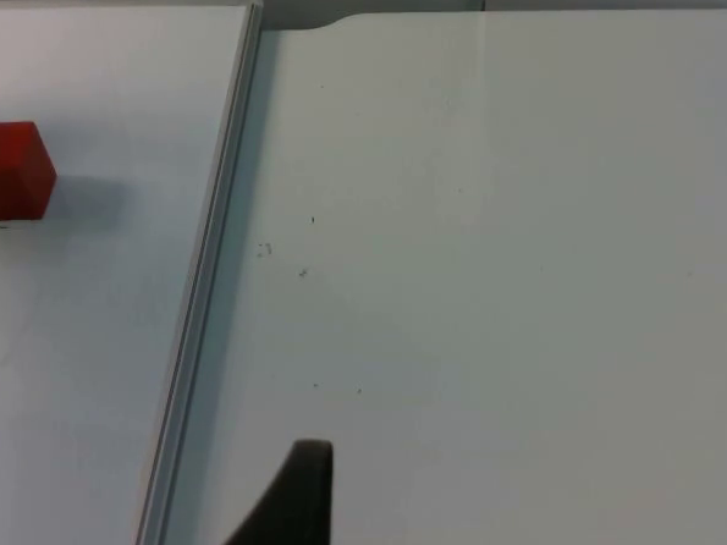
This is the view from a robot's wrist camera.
The spot at pixel <554, 89> — depth? About 0.648 meters from the camera.
What's the depth to the spot at pixel <456, 539>? Around 0.387 meters.
What is the distance between the camera and the spot at pixel <309, 518>? The spot at pixel <309, 518> sits about 0.088 meters away.
Is it the case that the spot at pixel <254, 533> is closer to the camera than the spot at pixel <71, 260>? Yes or no? Yes
Does the camera see the spot at pixel <438, 166> from a shorter distance than the spot at pixel <335, 328>? Yes or no? No
Give the 3D distance separating the spot at pixel <456, 539> and the spot at pixel <71, 260>. Roughly 0.317 meters.
What's the length of the vector from the spot at pixel <254, 533> to the spot at pixel <335, 328>? 0.396 meters or so.
